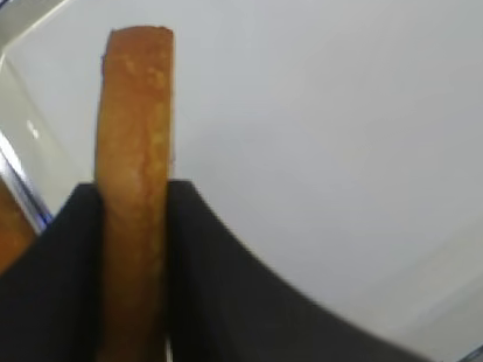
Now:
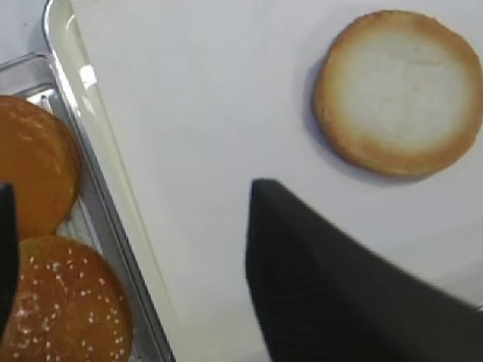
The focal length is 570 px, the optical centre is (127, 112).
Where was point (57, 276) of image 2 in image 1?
out of view
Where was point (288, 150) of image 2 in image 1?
[283, 148]
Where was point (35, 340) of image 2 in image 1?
out of view
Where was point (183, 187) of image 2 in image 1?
hidden
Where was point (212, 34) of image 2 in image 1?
hidden
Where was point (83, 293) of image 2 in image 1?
out of view
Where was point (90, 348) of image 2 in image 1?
out of view
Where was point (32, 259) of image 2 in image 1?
hidden
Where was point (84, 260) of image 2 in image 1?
hidden
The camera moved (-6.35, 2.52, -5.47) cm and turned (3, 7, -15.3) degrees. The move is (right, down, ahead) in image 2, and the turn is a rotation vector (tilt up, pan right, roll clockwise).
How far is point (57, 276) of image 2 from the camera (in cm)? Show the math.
In image 1: out of view, so can't triangulate
Estimated depth ≈ 28.9 cm
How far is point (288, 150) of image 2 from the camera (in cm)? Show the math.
In image 1: (283, 148)
Lens distortion: small
Corrected for the turn = (283, 148) rotated by (-3, -7, 15.3) degrees = (193, 207)
Disparity in x = 193 - 288 = -95 px
Pixels from centre = 193 - 127 = 66 px
Depth = (focal length · move right - pixels from centre · move ahead) / disparity = (570 · (-6.35) - 66 · (-5.47)) / (-95) = (-3619.5 - (-361.02)) / (-95) = -3258.48 / (-95) = 34.3 cm
